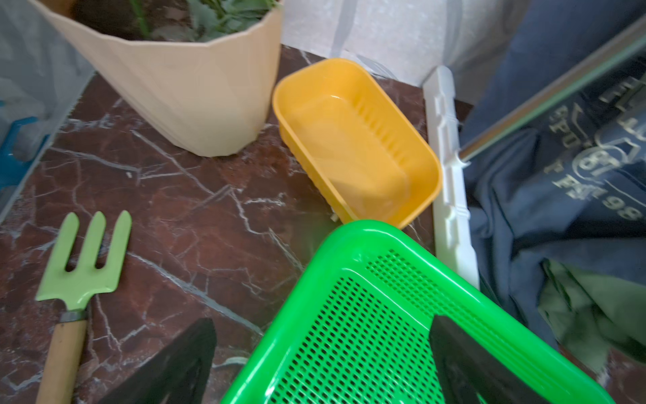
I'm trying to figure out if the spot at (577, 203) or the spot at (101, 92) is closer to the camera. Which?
The spot at (577, 203)

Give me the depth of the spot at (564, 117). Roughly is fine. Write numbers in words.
Twenty-eight centimetres

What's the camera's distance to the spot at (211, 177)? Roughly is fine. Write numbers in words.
Thirty-one centimetres

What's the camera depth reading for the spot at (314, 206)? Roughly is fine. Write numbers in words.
Thirty-three centimetres

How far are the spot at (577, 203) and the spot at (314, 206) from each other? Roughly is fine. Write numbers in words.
Thirty-two centimetres

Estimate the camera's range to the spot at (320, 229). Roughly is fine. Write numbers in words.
Thirty-two centimetres

